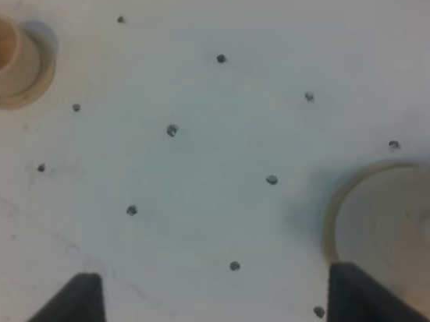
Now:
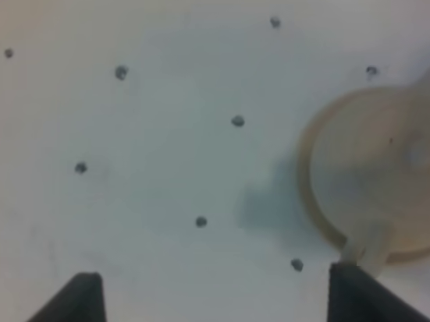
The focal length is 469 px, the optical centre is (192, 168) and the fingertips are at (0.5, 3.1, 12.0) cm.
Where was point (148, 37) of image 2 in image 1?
[197, 102]
